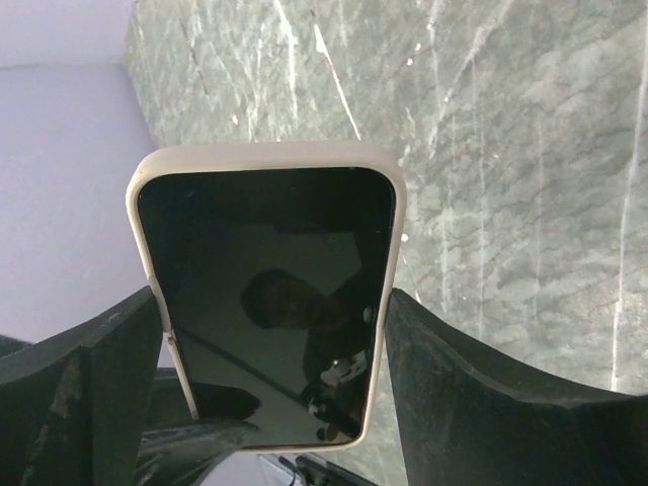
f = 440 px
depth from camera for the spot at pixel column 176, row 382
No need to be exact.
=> 184 millimeters
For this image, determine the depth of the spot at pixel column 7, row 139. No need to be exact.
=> 675 millimeters
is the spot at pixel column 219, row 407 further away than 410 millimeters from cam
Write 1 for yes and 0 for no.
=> 0
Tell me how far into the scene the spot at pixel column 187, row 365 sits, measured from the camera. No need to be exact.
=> 153 millimeters
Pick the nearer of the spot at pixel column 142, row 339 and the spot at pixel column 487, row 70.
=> the spot at pixel column 142, row 339
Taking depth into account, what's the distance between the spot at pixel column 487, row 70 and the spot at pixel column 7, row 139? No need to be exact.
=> 748 millimeters
